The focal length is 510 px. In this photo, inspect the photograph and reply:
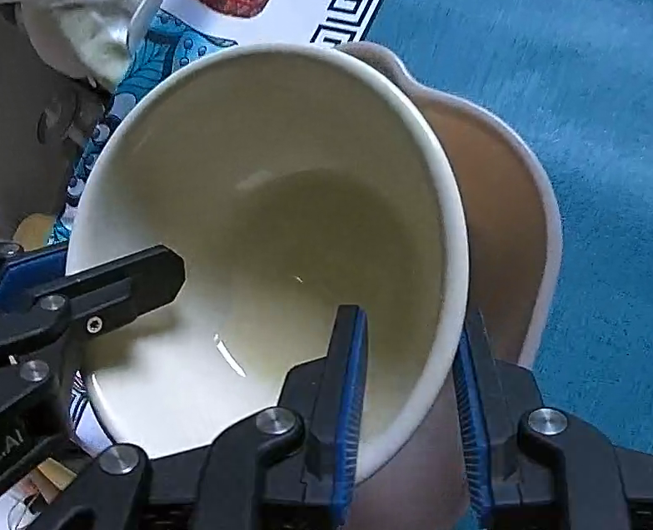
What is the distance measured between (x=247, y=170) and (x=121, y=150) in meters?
0.041

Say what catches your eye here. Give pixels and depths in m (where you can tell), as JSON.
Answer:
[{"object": "large cream bowl", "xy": [271, 210], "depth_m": 0.165}, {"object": "pink-beige plate", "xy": [504, 210]}]

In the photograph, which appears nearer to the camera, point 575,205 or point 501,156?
point 501,156

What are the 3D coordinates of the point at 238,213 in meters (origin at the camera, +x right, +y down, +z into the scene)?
(-0.028, -0.016, 0.164)

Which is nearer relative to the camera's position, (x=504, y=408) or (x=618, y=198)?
(x=504, y=408)

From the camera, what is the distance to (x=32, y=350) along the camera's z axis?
0.106 m

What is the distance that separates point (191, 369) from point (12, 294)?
0.197 ft

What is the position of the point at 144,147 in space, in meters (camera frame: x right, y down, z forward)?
(-0.055, -0.033, 0.145)

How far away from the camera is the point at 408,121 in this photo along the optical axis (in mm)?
113

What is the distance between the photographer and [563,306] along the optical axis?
0.176 meters

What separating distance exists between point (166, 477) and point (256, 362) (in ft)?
0.287

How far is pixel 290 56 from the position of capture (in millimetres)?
127

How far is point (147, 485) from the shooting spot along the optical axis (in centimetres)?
7.4

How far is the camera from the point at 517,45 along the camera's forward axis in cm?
19.4

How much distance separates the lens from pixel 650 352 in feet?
0.529

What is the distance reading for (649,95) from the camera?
0.170m

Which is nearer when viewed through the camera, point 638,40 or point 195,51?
point 638,40

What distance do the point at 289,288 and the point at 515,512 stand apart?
112mm
